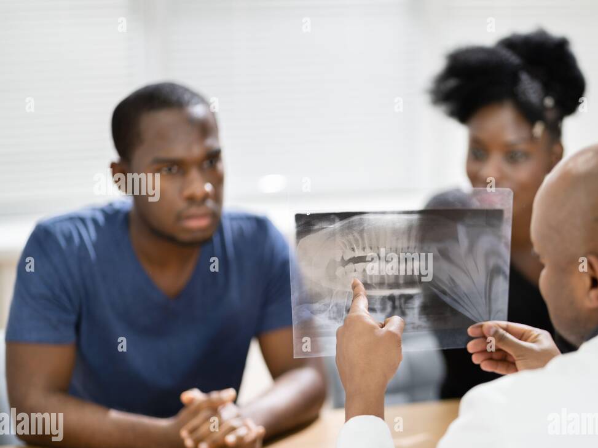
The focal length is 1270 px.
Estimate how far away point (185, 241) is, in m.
2.02
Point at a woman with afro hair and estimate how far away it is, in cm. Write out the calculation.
Location: (511, 154)
Edges: (491, 378), (517, 36)
Size in the image = sqrt((517 - 491)^2 + (378 - 36)^2) = 343 px
Real size: about 59.1 cm
Depth = focal length * real size / size in the image = 1270 * 59.1 / 343 = 218.8 cm
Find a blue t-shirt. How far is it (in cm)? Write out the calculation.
Location: (140, 313)
Edges: (13, 305), (291, 308)
Size in the image = sqrt((291 - 13)^2 + (308 - 305)^2) = 278 px
Real size: about 45.1 cm
Depth = focal length * real size / size in the image = 1270 * 45.1 / 278 = 206.0 cm
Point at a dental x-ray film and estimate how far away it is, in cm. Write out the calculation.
Location: (404, 270)
Edges: (292, 291), (510, 249)
Size in the image = sqrt((510 - 292)^2 + (291 - 249)^2) = 222 px
Real size: about 29.0 cm
Depth = focal length * real size / size in the image = 1270 * 29.0 / 222 = 165.9 cm
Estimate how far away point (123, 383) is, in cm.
206.5
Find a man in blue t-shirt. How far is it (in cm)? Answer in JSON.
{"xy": [159, 303], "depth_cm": 204.5}
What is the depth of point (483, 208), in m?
1.68
